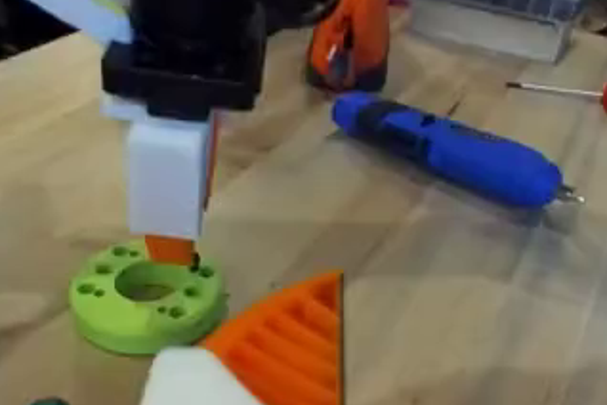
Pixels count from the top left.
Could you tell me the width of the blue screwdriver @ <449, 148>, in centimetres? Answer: 4.5 cm
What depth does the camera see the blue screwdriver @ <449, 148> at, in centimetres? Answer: 54.6 cm
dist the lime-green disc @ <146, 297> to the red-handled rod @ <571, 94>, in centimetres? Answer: 51.9 cm
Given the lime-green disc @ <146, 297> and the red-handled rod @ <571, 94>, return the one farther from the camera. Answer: the red-handled rod
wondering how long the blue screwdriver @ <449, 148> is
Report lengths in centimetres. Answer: 22.0 cm
